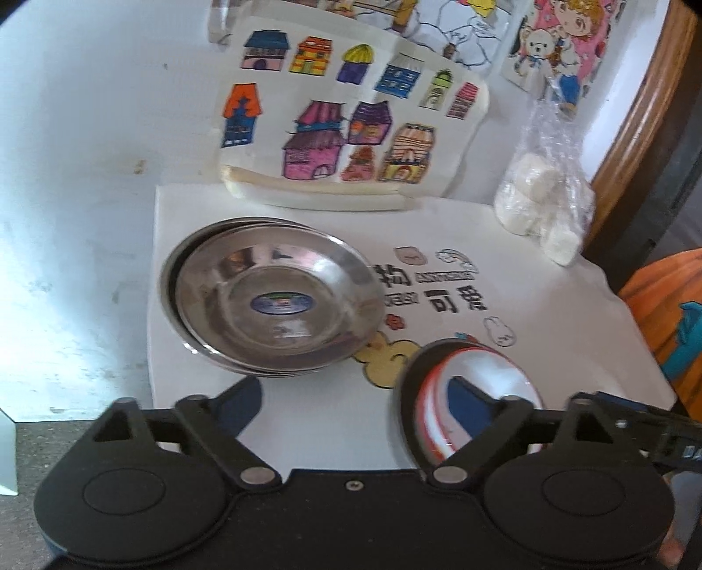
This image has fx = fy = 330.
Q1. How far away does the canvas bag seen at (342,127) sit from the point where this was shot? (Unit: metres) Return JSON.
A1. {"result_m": 0.368}

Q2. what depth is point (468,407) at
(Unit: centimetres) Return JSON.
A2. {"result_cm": 11.7}

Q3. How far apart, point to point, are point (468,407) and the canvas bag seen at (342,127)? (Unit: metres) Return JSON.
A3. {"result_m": 0.364}

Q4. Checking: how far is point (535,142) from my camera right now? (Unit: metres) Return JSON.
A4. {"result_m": 0.445}

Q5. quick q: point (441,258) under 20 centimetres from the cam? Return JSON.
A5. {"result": false}

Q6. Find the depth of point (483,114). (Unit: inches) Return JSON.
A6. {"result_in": 16.4}

